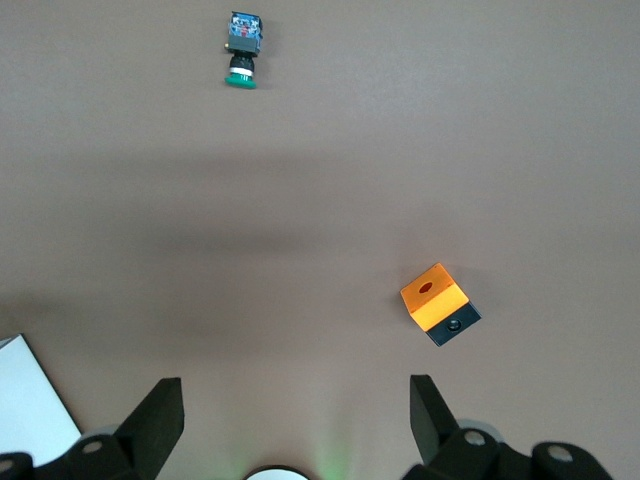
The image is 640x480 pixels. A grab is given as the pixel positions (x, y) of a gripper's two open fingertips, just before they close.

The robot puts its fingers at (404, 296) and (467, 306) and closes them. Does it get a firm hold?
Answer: No

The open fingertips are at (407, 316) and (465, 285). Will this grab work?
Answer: Yes

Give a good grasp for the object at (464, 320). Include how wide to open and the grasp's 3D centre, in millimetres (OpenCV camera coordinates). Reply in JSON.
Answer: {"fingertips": [[414, 324], [467, 286]], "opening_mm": 90, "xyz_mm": [164, 89, 537]}

